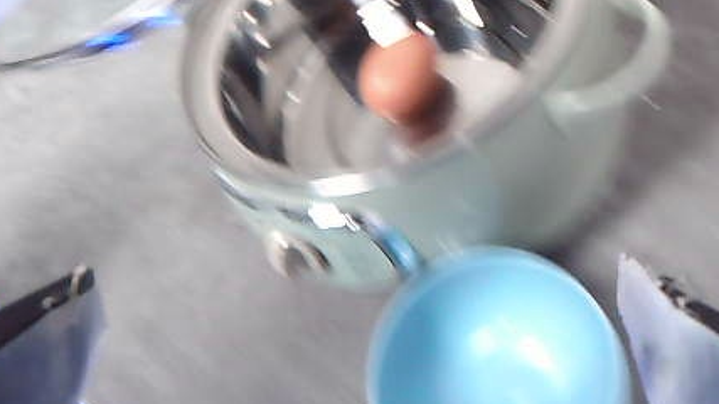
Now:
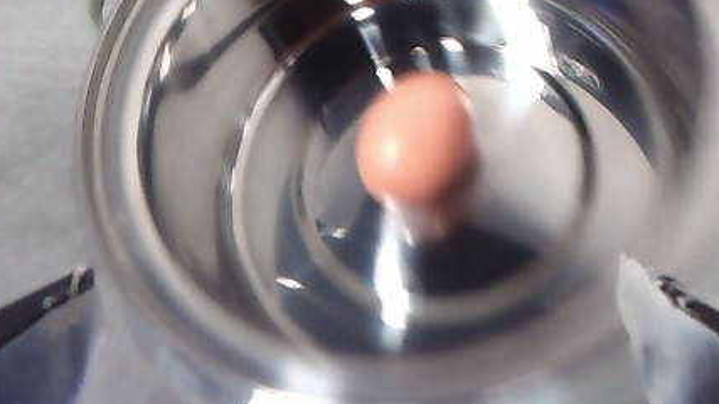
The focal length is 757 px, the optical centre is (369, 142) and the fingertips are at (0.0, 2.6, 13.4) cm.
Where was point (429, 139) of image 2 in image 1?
[407, 71]
